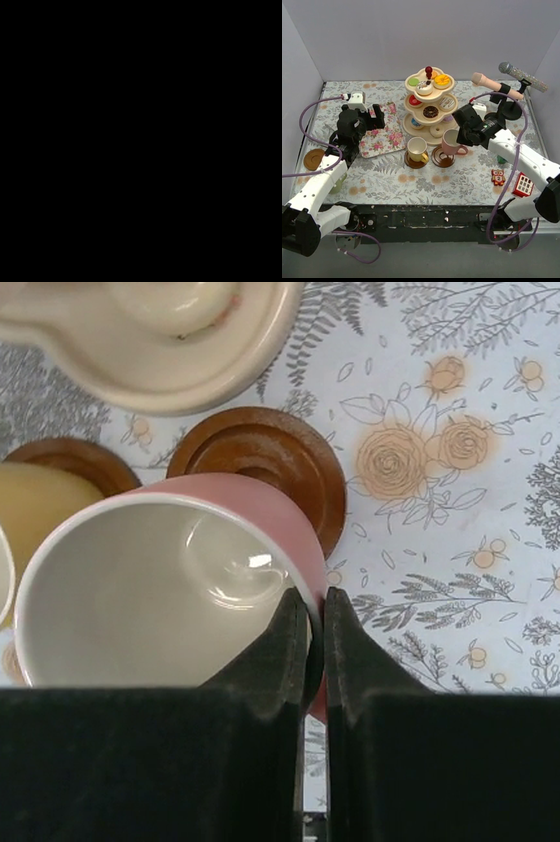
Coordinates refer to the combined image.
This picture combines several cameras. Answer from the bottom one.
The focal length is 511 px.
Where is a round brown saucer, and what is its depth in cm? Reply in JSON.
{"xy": [260, 465], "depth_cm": 29.5}
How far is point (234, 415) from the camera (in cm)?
28.9
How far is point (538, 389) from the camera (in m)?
0.27
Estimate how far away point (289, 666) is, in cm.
9.0
